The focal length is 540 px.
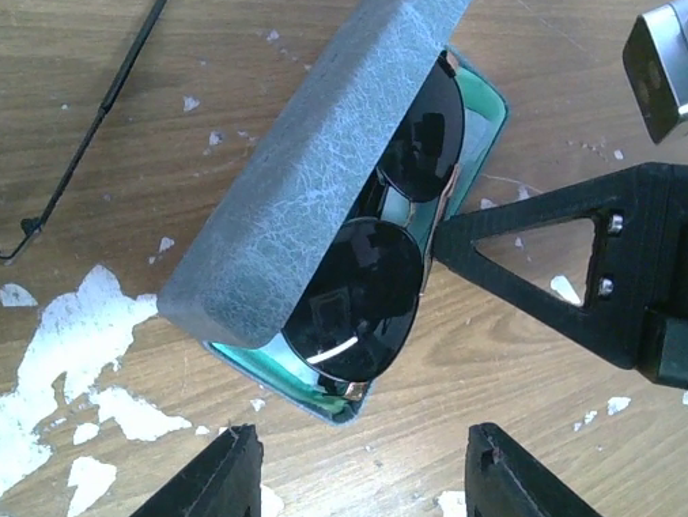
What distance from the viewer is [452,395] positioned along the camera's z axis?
23.1cm

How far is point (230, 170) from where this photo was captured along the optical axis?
19.9 centimetres

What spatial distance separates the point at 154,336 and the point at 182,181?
0.055 meters

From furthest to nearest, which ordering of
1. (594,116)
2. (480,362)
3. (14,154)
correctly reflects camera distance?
(594,116) → (480,362) → (14,154)

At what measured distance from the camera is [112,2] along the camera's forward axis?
18.7 cm

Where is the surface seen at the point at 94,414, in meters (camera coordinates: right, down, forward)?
(-0.080, 0.050, 0.171)

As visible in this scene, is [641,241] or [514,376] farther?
[514,376]

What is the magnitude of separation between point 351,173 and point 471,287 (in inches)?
5.22

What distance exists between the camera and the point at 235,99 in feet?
0.667

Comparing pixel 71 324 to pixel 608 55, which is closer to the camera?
pixel 71 324

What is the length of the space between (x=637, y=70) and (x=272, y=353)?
170mm

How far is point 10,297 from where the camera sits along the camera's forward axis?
16.5 centimetres

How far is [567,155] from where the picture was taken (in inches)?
11.01

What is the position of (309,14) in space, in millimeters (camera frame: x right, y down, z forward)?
(-14, -100, 221)

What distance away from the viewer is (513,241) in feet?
0.841

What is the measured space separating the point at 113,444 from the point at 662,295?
179 millimetres

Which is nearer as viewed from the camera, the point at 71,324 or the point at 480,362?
the point at 71,324

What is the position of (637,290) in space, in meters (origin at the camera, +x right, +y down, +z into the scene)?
(0.091, 0.010, 0.163)

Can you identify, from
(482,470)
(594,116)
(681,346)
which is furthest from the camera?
(594,116)

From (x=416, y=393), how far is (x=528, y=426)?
2.58 inches

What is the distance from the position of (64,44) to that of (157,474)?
146mm

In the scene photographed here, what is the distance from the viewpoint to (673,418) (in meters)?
0.296

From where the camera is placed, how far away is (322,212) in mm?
122
